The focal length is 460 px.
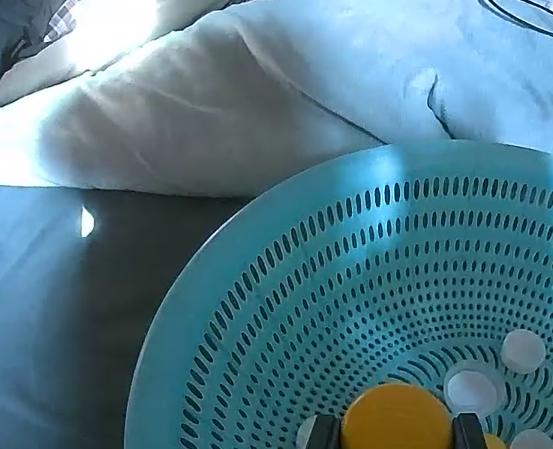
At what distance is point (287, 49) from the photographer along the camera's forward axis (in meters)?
0.471

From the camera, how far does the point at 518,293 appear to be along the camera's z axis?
0.297 meters

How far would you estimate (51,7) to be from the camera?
0.674 meters

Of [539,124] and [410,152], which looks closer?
[410,152]

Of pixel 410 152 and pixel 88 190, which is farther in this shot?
pixel 88 190

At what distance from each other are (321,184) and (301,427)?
14.4 centimetres

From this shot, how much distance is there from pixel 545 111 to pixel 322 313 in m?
0.265

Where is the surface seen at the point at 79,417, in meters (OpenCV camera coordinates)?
(-0.146, 0.124, 0.283)

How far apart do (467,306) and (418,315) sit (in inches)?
1.44

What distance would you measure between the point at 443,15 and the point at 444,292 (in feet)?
1.124

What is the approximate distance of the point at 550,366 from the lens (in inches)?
10.43

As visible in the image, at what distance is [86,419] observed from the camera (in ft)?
0.923

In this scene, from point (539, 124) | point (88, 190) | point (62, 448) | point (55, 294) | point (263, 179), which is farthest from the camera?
point (88, 190)

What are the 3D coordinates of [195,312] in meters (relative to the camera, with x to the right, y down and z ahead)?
(-0.040, 0.041, 0.219)

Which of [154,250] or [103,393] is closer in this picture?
[103,393]

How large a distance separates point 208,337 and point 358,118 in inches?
10.07

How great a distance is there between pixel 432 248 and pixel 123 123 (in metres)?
0.356

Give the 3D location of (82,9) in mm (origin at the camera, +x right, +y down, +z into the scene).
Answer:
(-349, -376, 685)

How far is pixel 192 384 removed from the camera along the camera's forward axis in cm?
20.2

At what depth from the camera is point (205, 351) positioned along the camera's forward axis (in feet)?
0.710

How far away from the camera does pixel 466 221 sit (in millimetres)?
295

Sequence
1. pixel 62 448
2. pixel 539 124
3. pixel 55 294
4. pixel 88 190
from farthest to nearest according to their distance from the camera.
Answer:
pixel 88 190 > pixel 55 294 > pixel 539 124 > pixel 62 448

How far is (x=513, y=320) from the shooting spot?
0.290 metres
